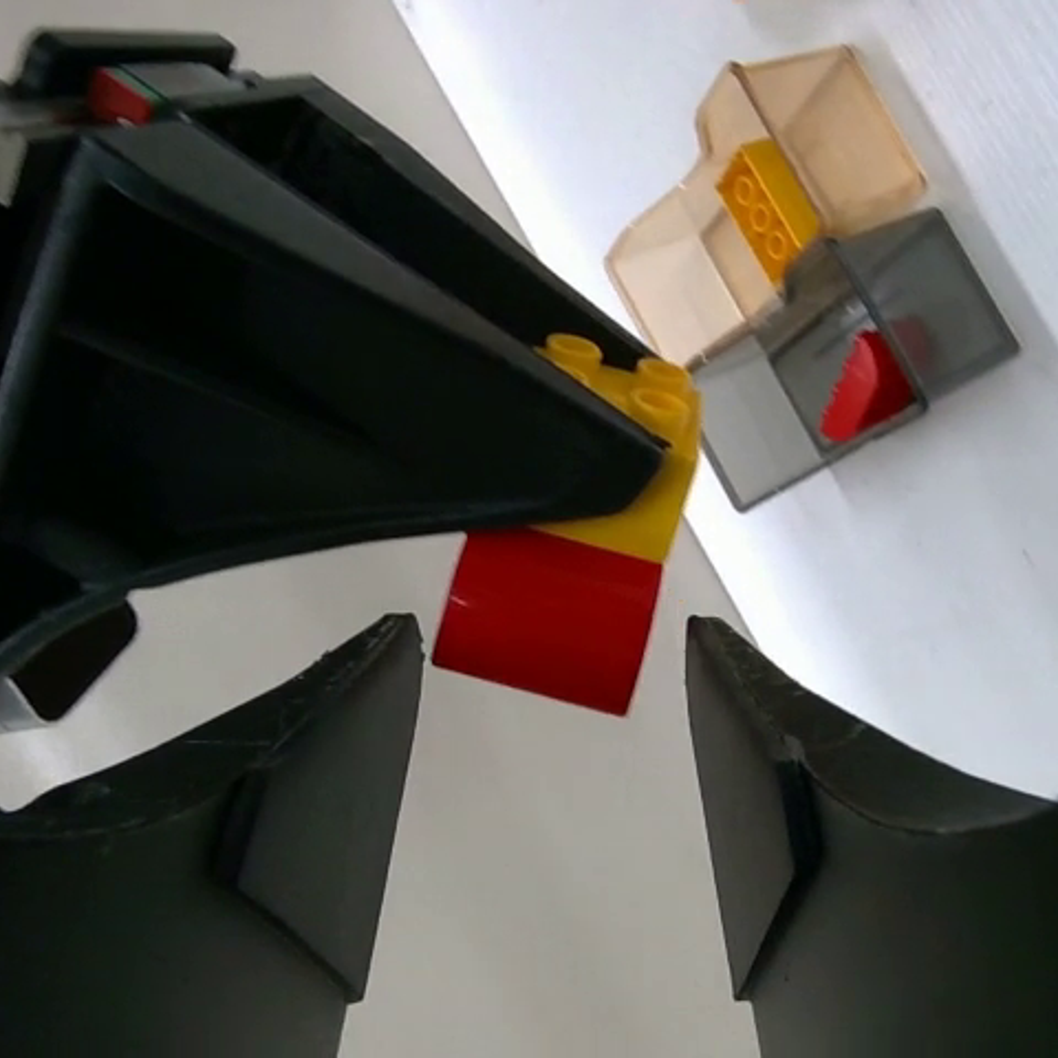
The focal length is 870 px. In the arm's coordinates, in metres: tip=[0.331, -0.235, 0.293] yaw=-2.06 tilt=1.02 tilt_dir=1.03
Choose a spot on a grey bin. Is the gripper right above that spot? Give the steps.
Grey bin: at (953, 316)
Going straight down, the gripper lands: right of the picture
Gap right in the picture ≈ -0.112 m
Gap up in the picture ≈ -0.096 m
Picture right, in the arm's axes = (cos(yaw), sin(yaw)) = (cos(-2.06), sin(-2.06)) = (-0.470, -0.883)
Picture up, in the arm's axes = (-sin(yaw), cos(yaw)) = (0.883, -0.470)
Move = gap right * picture right + gap up * picture up = -0.112 * (-0.470, -0.883) + (-0.096) * (0.883, -0.470) = (-0.032, 0.144) m
Goal = tip + move = (0.331, -0.235) + (-0.032, 0.144) = (0.299, -0.091) m
Distance to move = sqrt((-0.032)^2 + 0.144^2) = 0.148 m
Lined up (within 0.02 m)? 0.148 >= 0.02, so no
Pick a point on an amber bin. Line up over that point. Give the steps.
Amber bin: at (821, 122)
Going straight down, the gripper lands: right of the picture
Gap right in the picture ≈ -0.175 m
Gap up in the picture ≈ -0.025 m
Picture right, in the arm's axes = (cos(yaw), sin(yaw)) = (cos(-2.06), sin(-2.06)) = (-0.470, -0.883)
Picture up, in the arm's axes = (-sin(yaw), cos(yaw)) = (0.883, -0.470)
Move = gap right * picture right + gap up * picture up = -0.175 * (-0.470, -0.883) + (-0.025) * (0.883, -0.470) = (0.060, 0.166) m
Goal = tip + move = (0.331, -0.235) + (0.060, 0.166) = (0.391, -0.069) m
Distance to move = sqrt(0.060^2 + 0.166^2) = 0.177 m
Already lined up (within 0.02 m)? 0.177 >= 0.02, so no
